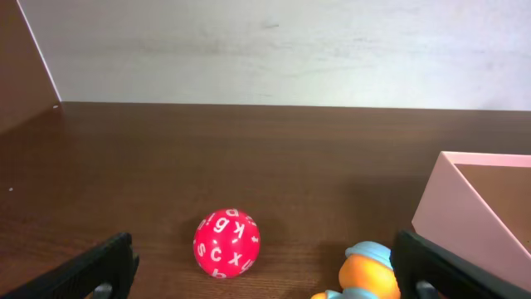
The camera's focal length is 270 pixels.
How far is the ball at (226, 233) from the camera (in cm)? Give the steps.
Physical size ≈ 6.0 cm
Edges: (226, 209), (226, 277)
Apparent size = 277 - 209 = 68 px
Depth = focal length · physical size / apparent size = 270 · 6.0 / 68 = 23.8 cm
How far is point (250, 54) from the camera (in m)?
0.574
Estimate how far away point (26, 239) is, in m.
0.306
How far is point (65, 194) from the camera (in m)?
0.371
